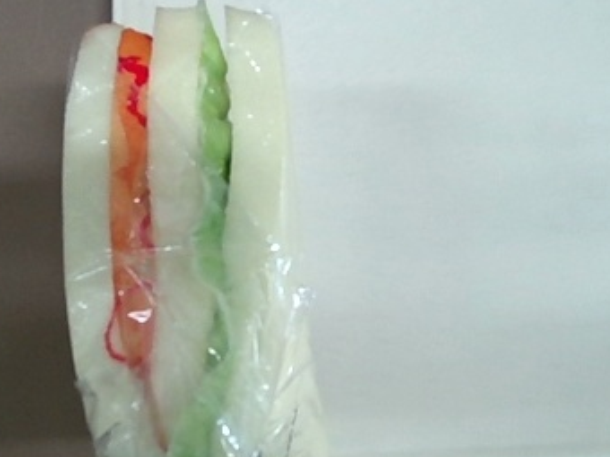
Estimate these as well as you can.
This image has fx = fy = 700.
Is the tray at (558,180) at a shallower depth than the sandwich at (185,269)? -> No
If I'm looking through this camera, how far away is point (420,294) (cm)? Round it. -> 32
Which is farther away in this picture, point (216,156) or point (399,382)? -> point (399,382)
